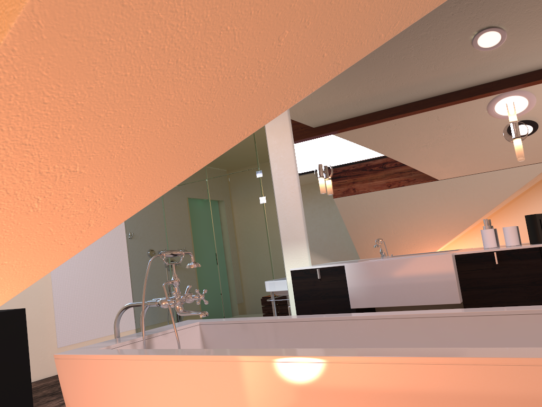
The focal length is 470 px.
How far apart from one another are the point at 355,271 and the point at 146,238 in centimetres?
353

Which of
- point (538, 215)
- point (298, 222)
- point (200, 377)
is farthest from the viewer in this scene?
point (298, 222)

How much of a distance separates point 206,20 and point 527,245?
96.9 inches

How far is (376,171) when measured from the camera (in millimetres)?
3187

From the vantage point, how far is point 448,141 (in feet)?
9.73

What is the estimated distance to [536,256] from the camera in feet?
7.84

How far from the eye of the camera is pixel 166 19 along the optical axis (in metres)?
0.57

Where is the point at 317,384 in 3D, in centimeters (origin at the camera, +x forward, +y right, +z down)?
(128, 13, 44)

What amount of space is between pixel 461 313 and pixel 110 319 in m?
4.61

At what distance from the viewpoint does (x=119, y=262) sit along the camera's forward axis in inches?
225

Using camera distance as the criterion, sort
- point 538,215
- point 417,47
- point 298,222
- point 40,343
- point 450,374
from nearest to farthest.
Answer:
point 450,374 < point 538,215 < point 417,47 < point 298,222 < point 40,343

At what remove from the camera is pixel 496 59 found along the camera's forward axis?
285 cm

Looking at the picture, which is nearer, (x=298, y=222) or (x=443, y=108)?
(x=443, y=108)

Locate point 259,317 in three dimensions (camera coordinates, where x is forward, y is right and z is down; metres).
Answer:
(2.27, -0.06, 0.46)

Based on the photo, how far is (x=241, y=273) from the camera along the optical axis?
16.4 ft

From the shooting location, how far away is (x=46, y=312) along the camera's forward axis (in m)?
4.81

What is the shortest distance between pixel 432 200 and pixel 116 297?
158 inches

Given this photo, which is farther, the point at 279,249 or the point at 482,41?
the point at 279,249

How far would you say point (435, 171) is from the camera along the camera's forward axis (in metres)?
2.99

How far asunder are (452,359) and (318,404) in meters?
0.39

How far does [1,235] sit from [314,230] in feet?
9.09

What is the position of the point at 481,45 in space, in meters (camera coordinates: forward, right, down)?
(2.90, 1.30, -1.09)
